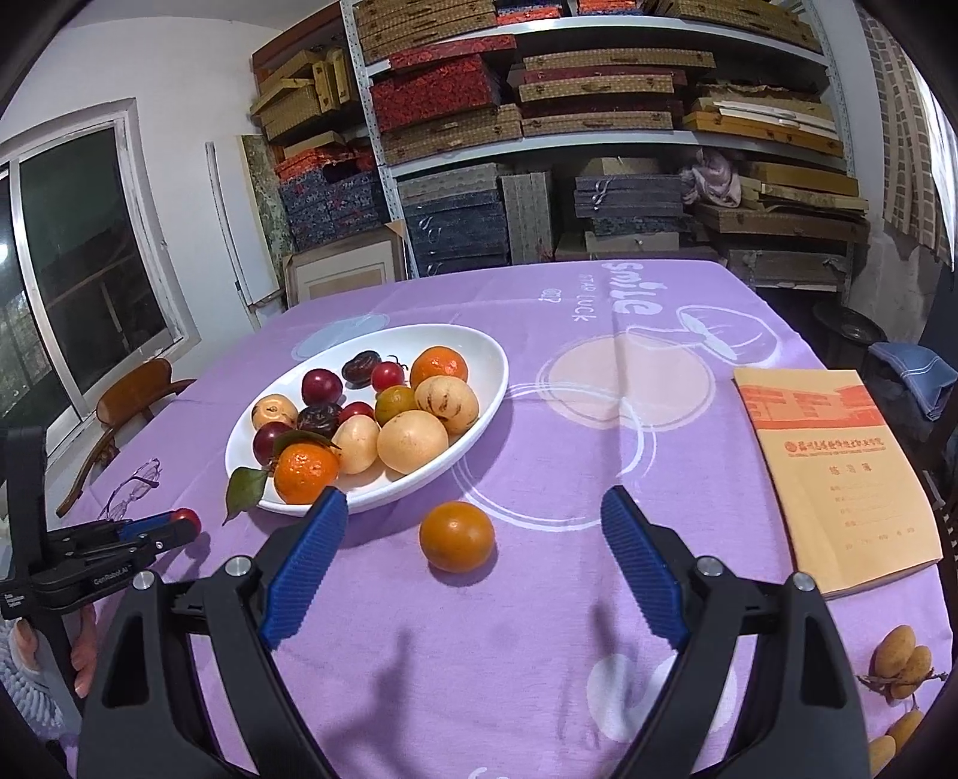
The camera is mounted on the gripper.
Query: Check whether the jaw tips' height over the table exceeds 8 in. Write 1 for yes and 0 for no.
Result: 0.
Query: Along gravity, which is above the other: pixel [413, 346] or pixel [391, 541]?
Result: Pixel [413, 346].
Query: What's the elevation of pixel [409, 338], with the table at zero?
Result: About 1.1 in.
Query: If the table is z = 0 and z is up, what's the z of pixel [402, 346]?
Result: About 0.9 in.
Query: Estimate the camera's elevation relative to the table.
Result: About 7.1 in.
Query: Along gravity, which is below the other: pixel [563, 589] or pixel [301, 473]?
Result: Pixel [563, 589].
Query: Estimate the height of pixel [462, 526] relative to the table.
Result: About 1.3 in.
